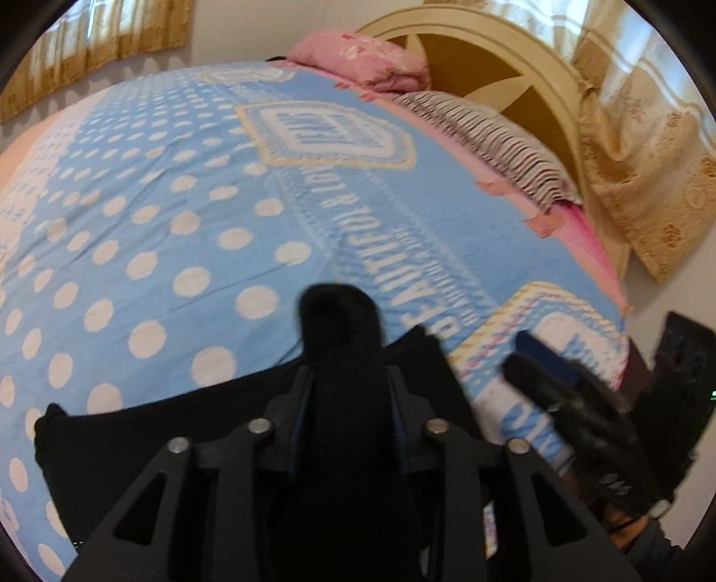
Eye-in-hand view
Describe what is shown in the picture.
A black gripper is at a piece of black fabric over a bed in a bedroom, with another dark device off to the right.
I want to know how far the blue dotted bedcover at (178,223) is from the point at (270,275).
Around 11.5 cm.
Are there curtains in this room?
Yes, there are curtains in the room.
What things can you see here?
I can see a bed with a patterned cover and headboard, a striped pillow, a pink floral bundle, curtains, a black cloth and black gripper parts.
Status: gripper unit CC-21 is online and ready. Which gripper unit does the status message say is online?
The status message says gripper unit CC-21 is online.
